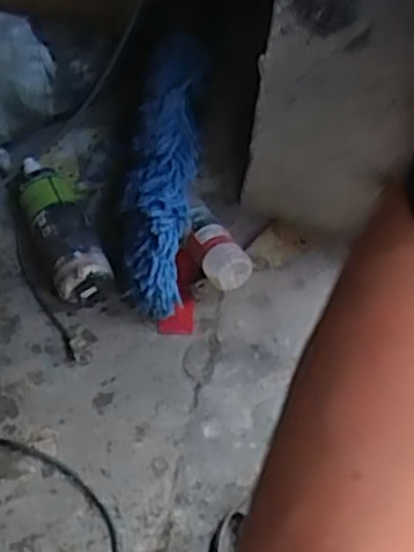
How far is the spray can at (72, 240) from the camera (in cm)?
114.5
